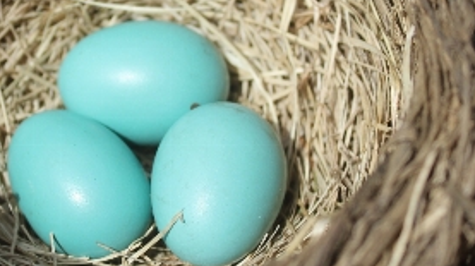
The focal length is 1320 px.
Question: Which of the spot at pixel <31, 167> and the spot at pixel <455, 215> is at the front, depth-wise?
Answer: the spot at pixel <455, 215>

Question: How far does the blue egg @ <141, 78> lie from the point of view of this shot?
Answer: 21.8 cm

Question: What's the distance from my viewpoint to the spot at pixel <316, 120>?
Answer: 21.9 cm

